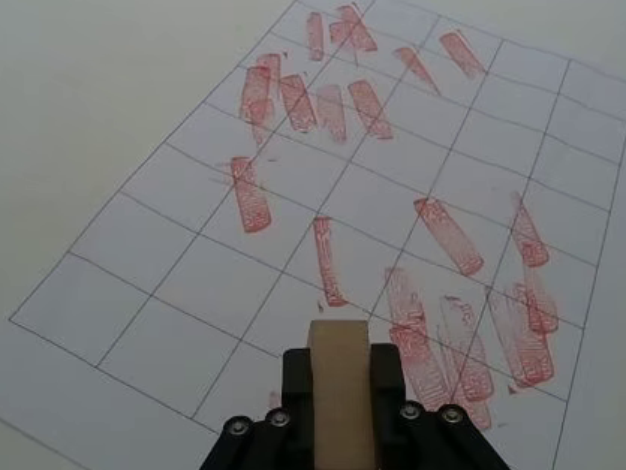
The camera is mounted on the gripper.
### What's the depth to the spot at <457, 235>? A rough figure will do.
0.26 meters.

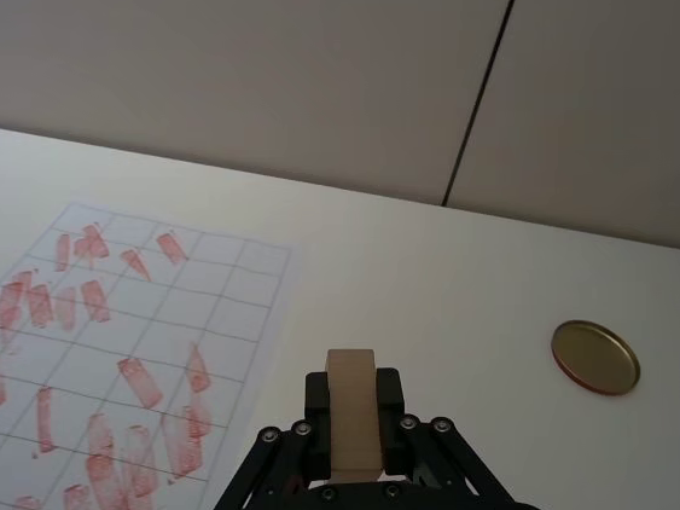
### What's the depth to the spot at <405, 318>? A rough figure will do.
0.37 meters.

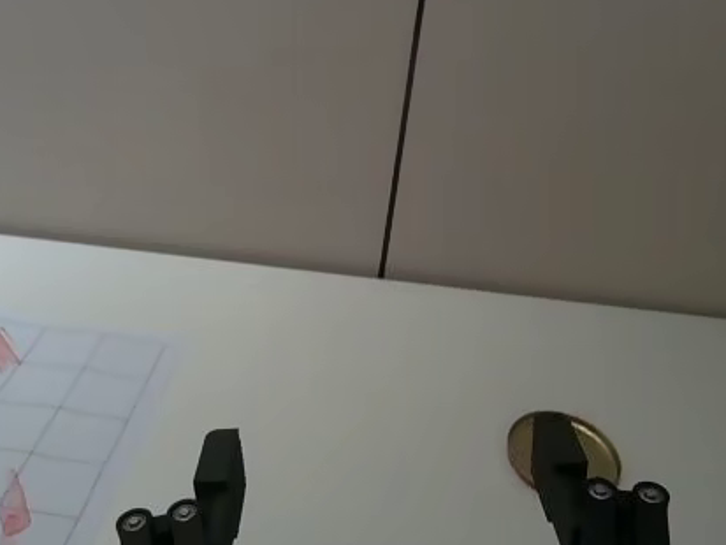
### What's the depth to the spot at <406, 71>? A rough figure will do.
0.44 meters.

